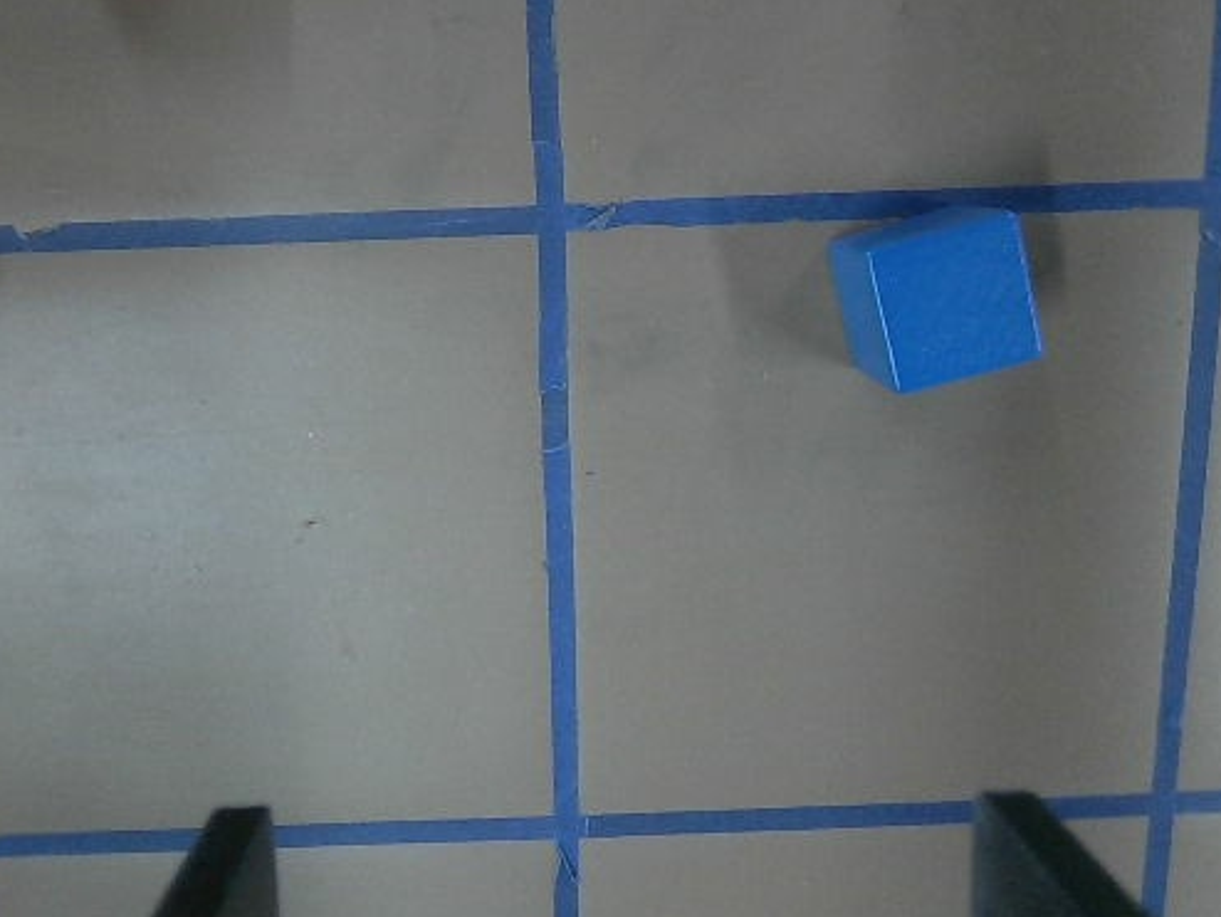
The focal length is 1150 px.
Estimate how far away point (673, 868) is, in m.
0.462
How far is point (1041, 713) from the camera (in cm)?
44.9
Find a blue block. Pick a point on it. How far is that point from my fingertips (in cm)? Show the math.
Where the fingertips would meet: at (616, 824), depth ≈ 16.0 cm
Blue block: at (935, 285), depth ≈ 36.5 cm
Ahead = object depth - fingertip depth = 36.5 - 16.0 = 20.5 cm
Right of the fingertips ≈ 11.6 cm
Down from the fingertips ≈ -9.7 cm
Total distance = sqrt(ahead^2 + right^2 + down^2) = sqrt(20.5^2 + 11.6^2 + (-9.7)^2) = 25.5 cm
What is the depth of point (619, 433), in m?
0.425
